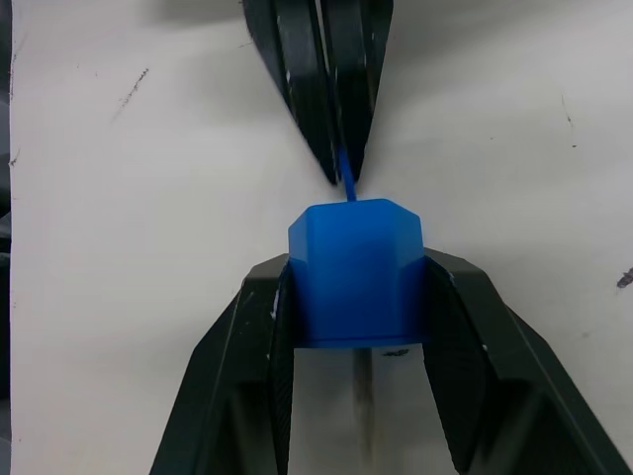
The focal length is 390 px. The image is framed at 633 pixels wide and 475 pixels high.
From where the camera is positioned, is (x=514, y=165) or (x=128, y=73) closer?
(x=514, y=165)

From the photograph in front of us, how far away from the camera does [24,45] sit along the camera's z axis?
140 millimetres

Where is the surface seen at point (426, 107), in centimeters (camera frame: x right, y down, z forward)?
(3.3, -3.8, 11.6)

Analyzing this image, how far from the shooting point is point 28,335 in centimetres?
10.7

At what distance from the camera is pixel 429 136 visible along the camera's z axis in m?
0.114

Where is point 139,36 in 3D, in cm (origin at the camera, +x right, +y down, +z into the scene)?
(-6.3, -7.1, 13.7)

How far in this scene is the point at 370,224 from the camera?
0.258ft

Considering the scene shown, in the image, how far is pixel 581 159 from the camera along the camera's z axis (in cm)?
10.9

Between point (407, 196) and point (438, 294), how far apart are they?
0.039 meters

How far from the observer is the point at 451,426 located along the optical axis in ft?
0.236

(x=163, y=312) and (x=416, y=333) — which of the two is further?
(x=163, y=312)

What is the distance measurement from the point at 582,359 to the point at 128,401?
11.4cm

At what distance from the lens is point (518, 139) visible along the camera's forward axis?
0.112m

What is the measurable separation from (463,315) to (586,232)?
0.061 metres

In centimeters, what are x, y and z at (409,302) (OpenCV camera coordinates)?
(1.9, 1.3, 7.7)

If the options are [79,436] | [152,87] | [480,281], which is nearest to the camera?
[480,281]

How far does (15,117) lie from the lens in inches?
5.14

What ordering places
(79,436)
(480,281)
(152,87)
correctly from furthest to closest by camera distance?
(152,87) > (79,436) > (480,281)

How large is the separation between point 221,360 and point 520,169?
9.5cm

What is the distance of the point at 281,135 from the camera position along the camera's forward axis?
118mm

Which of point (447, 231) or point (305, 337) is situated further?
point (447, 231)

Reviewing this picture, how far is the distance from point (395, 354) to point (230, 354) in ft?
0.152

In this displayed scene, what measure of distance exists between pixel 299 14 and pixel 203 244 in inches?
2.52
